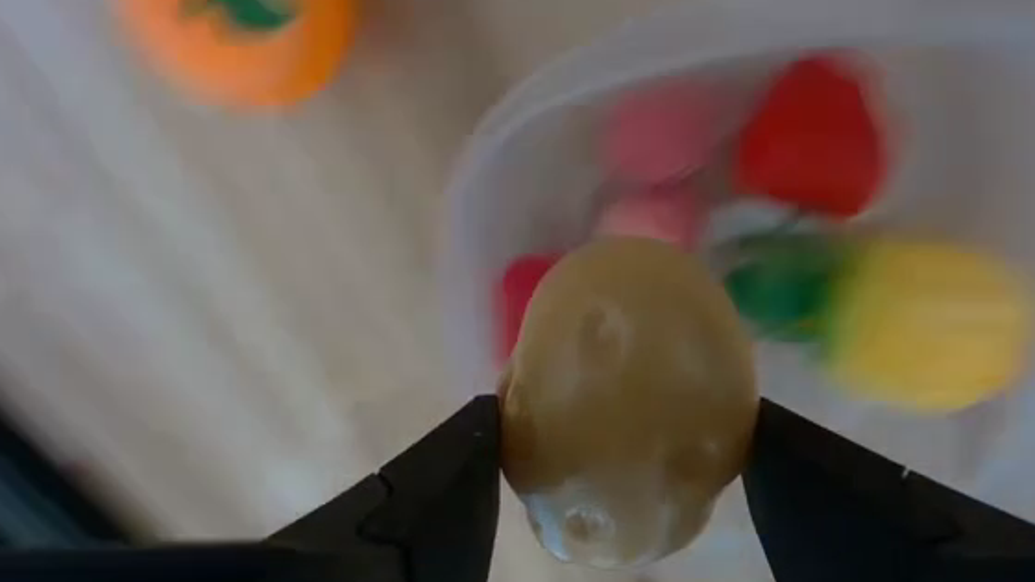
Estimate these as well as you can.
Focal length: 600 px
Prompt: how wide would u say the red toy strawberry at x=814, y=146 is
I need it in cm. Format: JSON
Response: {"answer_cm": 3.6}

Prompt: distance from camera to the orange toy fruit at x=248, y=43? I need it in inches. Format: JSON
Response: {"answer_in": 5.4}

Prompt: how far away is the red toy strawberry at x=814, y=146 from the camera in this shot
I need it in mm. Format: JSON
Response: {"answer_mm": 159}

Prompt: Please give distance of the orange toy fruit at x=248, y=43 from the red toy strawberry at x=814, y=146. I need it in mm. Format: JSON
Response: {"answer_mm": 142}

